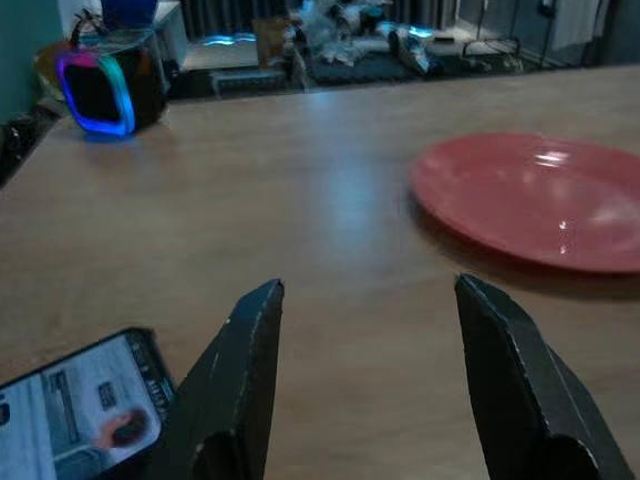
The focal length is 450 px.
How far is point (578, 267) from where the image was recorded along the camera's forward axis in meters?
0.27

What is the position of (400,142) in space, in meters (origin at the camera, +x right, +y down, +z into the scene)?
(0.085, -0.102, 0.468)

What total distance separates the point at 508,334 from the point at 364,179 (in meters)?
0.33

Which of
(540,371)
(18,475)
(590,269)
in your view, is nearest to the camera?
(540,371)

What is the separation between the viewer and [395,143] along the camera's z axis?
0.47 m

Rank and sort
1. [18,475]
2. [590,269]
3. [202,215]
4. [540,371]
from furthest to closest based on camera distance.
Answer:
[202,215] → [590,269] → [18,475] → [540,371]

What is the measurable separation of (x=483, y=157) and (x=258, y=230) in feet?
0.71

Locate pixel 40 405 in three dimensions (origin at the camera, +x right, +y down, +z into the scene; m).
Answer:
(-0.125, 0.074, 0.203)

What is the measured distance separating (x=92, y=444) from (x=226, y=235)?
180mm

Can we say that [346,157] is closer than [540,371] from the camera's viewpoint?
No

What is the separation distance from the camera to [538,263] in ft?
0.93

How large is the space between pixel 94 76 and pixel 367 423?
0.44m

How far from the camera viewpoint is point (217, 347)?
80 millimetres

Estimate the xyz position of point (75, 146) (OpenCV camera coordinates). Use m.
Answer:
(-0.271, -0.104, 0.502)

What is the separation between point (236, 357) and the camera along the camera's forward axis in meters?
0.08

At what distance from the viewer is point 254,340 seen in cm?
8.0

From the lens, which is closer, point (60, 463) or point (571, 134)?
point (60, 463)

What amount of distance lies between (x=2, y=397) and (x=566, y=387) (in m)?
0.24

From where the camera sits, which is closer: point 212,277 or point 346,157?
point 212,277

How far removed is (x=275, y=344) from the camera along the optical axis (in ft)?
0.32

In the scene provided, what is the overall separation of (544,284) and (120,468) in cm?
24.5

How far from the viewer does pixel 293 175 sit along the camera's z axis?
415 millimetres

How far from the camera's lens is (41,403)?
20.3 cm
